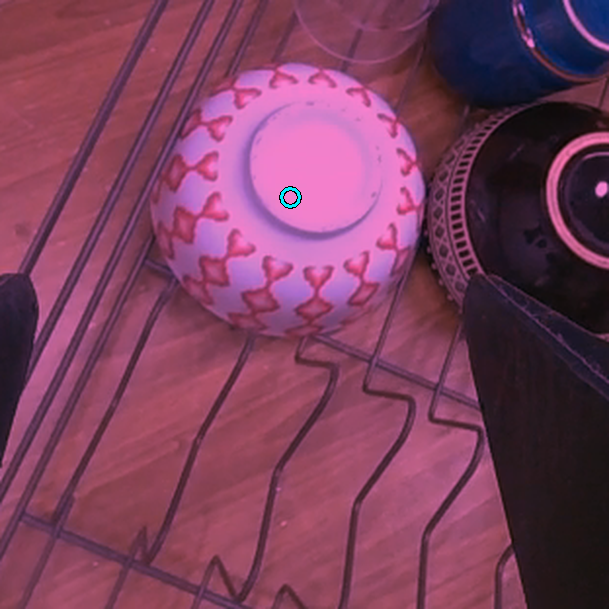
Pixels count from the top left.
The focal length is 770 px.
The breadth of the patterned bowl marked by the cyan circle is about 4 in.
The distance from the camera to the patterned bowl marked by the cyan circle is 11 in.
